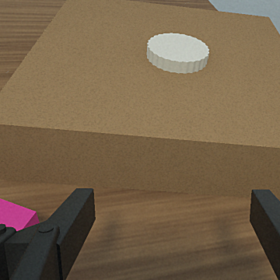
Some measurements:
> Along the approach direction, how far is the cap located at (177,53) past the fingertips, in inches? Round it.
The cap located at (177,53) is 6 inches ahead.
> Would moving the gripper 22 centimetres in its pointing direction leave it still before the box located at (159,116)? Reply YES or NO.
NO.
